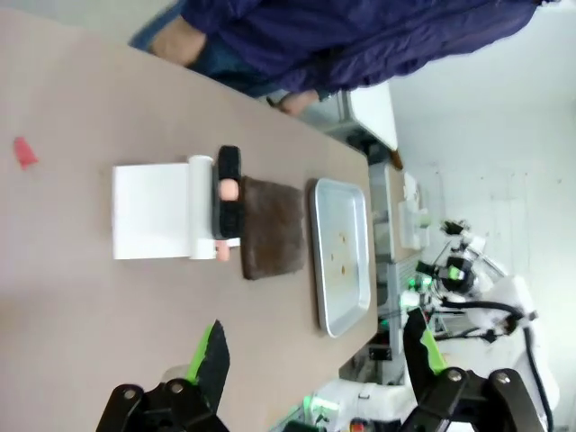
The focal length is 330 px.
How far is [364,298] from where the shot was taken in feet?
2.992

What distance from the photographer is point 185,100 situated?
42.5cm

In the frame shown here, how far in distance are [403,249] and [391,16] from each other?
186.3 cm

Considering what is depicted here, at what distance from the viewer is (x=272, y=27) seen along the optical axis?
0.483 m

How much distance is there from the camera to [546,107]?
8.679 feet

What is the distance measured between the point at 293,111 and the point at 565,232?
3455 millimetres

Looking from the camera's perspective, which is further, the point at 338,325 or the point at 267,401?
the point at 338,325

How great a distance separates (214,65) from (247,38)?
0.101 m

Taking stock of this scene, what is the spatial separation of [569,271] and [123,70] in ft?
12.940

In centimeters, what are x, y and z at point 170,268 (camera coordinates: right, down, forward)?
(-14.7, 6.0, 38.6)

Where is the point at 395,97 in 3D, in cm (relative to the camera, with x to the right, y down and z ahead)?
(121.4, -139.8, 339.9)

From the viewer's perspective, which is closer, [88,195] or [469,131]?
[88,195]

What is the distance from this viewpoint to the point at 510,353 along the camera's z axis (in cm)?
280.8

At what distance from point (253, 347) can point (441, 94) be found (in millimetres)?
3497

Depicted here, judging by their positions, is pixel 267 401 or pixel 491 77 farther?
pixel 491 77

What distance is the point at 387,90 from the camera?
153.0 centimetres

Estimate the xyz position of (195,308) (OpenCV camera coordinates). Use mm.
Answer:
(-124, 117, 414)

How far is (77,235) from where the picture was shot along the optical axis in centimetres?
28.7

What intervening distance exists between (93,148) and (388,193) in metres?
1.853

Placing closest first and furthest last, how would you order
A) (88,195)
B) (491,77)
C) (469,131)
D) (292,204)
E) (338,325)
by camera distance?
(88,195), (292,204), (338,325), (491,77), (469,131)

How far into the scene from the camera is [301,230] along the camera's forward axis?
62.9cm

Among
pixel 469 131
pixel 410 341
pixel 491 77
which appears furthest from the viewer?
pixel 469 131

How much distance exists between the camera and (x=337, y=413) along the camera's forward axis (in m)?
0.840
